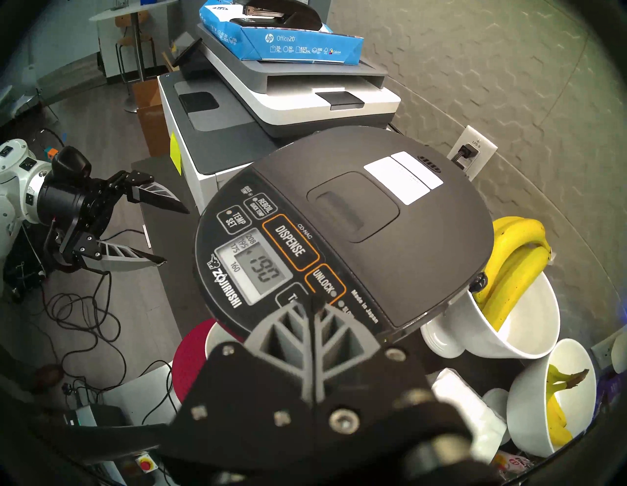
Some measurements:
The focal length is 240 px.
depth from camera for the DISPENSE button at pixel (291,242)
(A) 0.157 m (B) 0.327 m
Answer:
(A)
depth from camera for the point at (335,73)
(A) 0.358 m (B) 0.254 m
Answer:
(A)
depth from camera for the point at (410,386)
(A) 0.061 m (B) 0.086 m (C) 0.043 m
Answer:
(A)
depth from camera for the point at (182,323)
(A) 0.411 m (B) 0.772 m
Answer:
(A)
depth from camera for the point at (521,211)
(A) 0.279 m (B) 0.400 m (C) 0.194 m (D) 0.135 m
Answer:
(B)
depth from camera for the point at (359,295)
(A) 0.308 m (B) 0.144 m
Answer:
(B)
